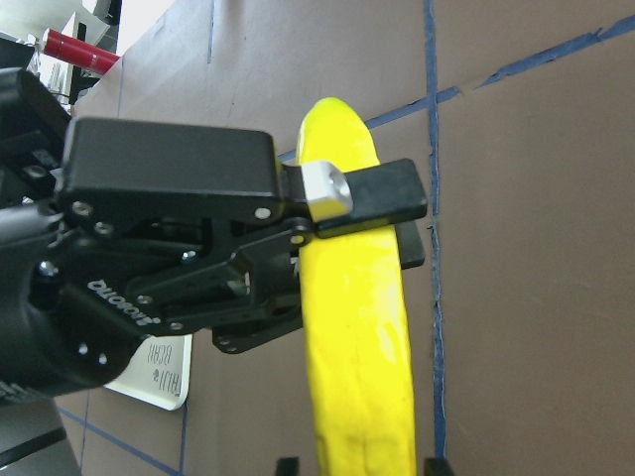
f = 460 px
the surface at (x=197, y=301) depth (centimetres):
18.3
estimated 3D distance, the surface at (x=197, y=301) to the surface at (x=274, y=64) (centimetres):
46.8
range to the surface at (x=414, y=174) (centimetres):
15.2
